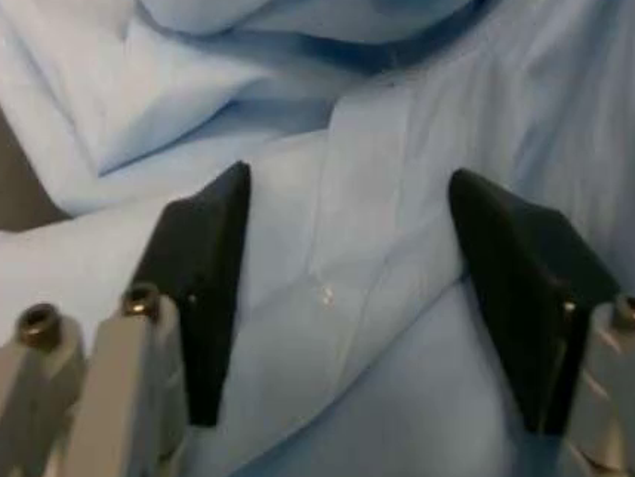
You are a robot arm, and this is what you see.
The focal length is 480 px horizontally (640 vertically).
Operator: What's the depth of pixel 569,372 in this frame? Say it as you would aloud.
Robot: ten centimetres
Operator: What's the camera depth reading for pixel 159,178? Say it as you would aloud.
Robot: seventeen centimetres
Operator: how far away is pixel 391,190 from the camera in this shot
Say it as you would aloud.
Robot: fifteen centimetres
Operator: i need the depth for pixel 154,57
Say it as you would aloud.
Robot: seventeen centimetres
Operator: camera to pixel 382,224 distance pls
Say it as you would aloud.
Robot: fifteen centimetres
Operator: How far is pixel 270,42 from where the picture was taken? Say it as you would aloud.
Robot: seventeen centimetres
